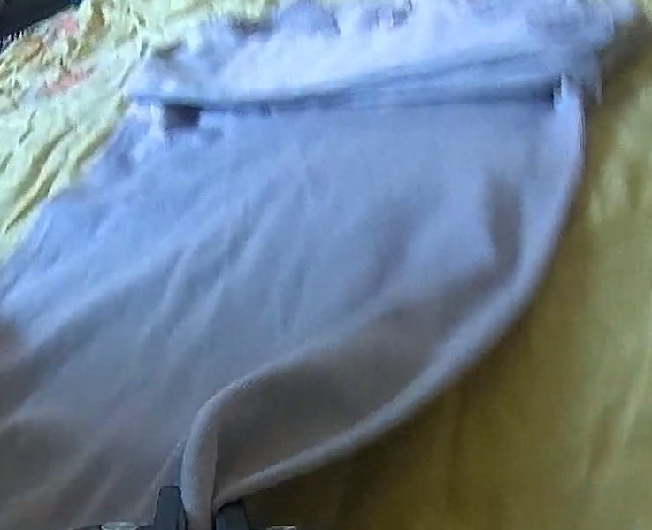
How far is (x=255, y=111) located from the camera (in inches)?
16.29

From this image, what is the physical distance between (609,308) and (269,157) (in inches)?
7.98

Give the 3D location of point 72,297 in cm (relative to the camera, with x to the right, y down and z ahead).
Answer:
(-12.2, 1.5, 30.4)

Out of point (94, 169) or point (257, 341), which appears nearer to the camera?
point (257, 341)

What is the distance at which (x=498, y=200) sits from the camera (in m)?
0.27

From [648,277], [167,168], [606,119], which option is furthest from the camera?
[167,168]

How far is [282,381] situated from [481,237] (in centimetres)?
12.0

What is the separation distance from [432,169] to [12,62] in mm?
755

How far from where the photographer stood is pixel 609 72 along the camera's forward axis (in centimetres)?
34.6

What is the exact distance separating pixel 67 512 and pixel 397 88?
286 millimetres

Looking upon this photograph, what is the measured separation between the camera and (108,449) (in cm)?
22.0

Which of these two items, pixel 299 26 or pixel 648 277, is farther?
pixel 299 26

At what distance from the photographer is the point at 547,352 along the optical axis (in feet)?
0.69

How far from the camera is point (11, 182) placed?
45.3cm

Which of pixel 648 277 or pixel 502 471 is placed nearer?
pixel 502 471

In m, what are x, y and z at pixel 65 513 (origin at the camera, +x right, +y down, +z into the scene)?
(-0.081, 0.079, 0.187)

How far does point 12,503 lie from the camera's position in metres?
0.20

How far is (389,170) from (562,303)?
117 mm

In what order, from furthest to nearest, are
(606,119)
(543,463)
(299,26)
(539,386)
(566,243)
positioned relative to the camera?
(299,26)
(606,119)
(566,243)
(539,386)
(543,463)

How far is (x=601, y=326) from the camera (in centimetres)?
21.4

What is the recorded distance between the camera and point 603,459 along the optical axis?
0.18 metres

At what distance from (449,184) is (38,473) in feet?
0.69

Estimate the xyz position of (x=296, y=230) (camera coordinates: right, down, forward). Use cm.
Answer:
(-1.3, -1.5, 29.5)
